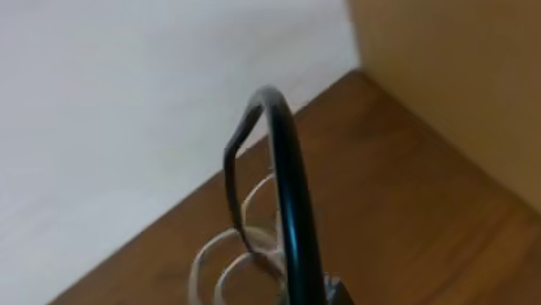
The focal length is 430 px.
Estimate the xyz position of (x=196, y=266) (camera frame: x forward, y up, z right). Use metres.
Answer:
(0.541, -0.145, -0.092)

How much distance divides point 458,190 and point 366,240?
124 mm

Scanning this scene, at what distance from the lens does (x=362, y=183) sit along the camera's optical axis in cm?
52.9

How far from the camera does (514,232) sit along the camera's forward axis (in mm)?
443

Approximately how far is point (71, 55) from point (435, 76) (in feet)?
1.182

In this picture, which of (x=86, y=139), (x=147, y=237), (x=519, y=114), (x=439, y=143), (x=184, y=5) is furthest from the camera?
(x=147, y=237)

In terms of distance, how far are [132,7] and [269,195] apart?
27.9 cm

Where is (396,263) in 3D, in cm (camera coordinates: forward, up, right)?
(46.6, -12.6, 14.4)

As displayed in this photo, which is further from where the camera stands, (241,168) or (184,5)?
(241,168)

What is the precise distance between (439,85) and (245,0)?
228mm

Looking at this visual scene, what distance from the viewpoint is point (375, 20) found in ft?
1.612

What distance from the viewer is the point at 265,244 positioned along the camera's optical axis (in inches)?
20.73

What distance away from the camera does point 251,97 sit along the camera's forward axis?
0.534 metres

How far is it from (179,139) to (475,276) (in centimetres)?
36.6

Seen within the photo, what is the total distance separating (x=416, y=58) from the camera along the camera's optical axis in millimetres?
466

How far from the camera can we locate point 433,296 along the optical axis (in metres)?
0.437

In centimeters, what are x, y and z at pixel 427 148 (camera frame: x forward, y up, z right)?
(52.6, 0.5, 20.1)

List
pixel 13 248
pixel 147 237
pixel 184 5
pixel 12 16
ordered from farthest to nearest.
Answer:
1. pixel 147 237
2. pixel 13 248
3. pixel 184 5
4. pixel 12 16

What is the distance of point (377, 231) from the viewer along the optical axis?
19.39 inches

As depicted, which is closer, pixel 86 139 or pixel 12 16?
pixel 12 16

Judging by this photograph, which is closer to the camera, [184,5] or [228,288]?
[184,5]

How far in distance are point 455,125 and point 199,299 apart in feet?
1.216

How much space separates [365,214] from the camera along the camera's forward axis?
0.508m
